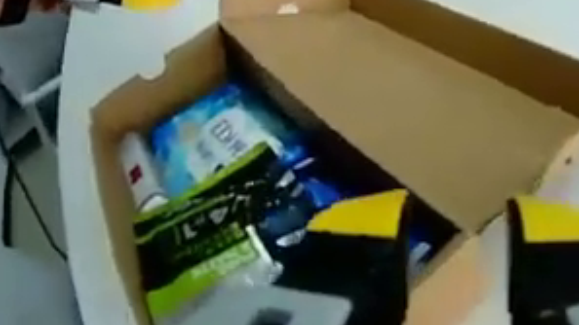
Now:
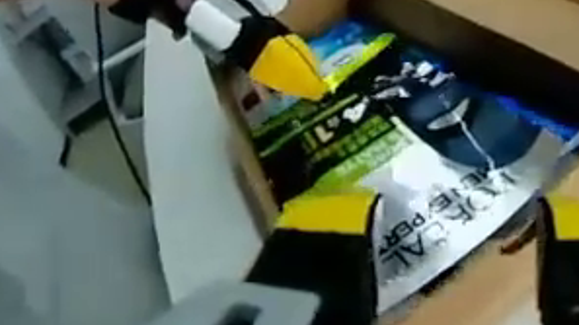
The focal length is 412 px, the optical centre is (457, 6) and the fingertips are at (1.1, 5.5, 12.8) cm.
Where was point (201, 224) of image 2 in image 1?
[109, 295]
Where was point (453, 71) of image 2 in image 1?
[312, 155]
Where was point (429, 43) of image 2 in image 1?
[297, 122]
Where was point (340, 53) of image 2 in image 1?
[219, 117]
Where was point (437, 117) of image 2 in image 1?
[288, 233]
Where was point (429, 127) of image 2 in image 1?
[279, 243]
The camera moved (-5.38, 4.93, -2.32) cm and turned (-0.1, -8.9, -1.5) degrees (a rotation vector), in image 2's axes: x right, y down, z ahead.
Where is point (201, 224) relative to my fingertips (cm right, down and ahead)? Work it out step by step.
Same point in image 1: (109, 295)
Lens distortion: too large to triangulate
Depth ≈ 23.9 cm
Right of the camera ≈ -19.7 cm
Down from the camera ≈ 16.9 cm
From the fingertips = (right, down, depth) - fingertips = (-19.7, 16.9, 23.9) - (1.1, 5.5, 12.8) = (-20.8, 11.4, 11.1) cm
Would the fingertips close on that exact spot? no
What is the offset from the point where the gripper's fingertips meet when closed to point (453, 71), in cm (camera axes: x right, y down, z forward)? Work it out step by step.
Same point in image 1: (312, 155)
Lens distortion: too large to triangulate
Depth ≈ 27.3 cm
Right of the camera = (x - centre x) · depth / focal length = (453 - 457) · 27.3 / 412 = -0.3 cm
Down from the camera = (y - centre y) · depth / focal length = (71 - 6) · 27.3 / 412 = 4.3 cm
From the fingertips = (right, down, depth) - fingertips = (-0.3, 4.3, 27.3) - (1.1, 5.5, 12.8) = (-1.4, -1.2, 14.5) cm
Would the fingertips close on that exact spot? no
